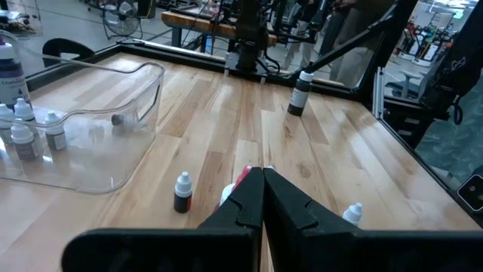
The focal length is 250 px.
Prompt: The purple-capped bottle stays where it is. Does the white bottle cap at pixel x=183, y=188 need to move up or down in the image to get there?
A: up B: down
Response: A

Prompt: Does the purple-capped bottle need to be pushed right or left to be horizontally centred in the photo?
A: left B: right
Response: B

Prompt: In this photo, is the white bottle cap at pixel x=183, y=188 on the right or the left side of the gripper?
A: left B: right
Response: A

